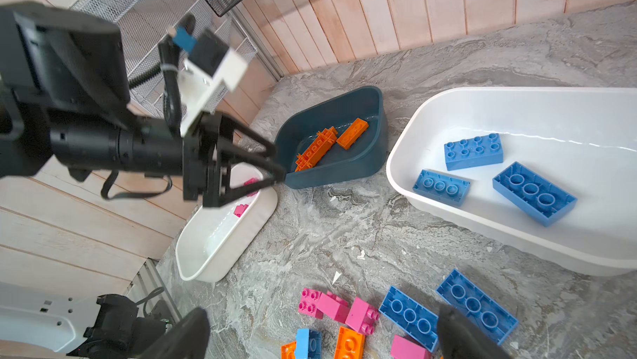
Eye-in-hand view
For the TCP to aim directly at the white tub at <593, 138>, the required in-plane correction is 30 cm right and 1 cm up.
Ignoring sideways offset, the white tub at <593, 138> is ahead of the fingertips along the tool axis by 18 cm.
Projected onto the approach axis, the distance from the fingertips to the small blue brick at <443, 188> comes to 21 cm.
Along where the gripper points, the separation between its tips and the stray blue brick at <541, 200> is 15 cm.
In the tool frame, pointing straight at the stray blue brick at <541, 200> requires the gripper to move down.
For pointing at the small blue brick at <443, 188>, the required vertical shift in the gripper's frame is down.
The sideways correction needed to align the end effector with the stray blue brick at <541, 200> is 24 cm right.
